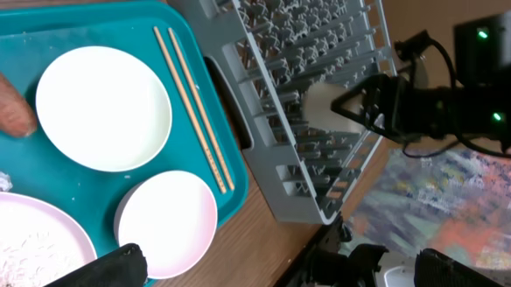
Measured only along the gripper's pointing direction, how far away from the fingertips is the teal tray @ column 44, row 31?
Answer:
Still 22.7 cm.
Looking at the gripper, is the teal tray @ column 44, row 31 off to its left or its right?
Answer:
Easy: left.
